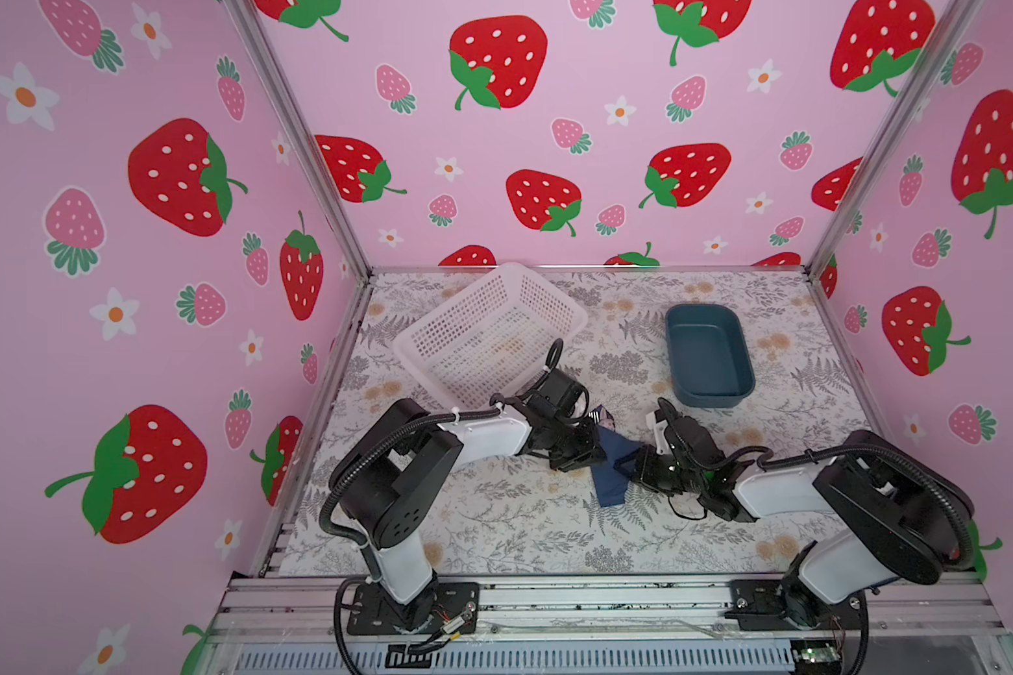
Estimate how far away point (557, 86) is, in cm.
92.4
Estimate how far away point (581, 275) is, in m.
1.24
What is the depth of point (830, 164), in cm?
106.1
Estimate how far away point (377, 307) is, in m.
1.17
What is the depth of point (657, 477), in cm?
80.2
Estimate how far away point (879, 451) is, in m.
0.50
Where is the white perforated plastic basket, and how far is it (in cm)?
(483, 345), 107.9 cm
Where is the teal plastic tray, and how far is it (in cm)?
(707, 346), 108.4 cm
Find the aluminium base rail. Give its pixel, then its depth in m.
(594, 605), 0.770 m
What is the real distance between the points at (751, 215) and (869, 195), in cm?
24.9
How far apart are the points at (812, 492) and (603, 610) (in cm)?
41.9
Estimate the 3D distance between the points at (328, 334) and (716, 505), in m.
0.95
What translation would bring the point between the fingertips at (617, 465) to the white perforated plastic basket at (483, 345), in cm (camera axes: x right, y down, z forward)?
-28.5, -21.6, 18.0
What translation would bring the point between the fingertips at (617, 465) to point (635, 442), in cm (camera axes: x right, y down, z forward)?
3.9, -3.6, 2.9
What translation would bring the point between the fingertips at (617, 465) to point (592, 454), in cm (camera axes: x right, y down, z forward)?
-5.1, -4.5, -8.0
